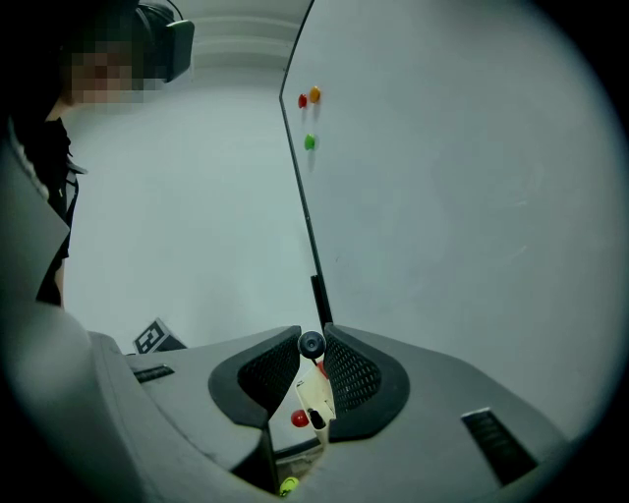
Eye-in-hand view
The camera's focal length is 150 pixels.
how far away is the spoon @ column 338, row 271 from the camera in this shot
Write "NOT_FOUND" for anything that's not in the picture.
NOT_FOUND
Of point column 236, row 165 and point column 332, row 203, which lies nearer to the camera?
point column 332, row 203
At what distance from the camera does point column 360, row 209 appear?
approximately 0.152 metres
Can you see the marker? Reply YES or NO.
YES
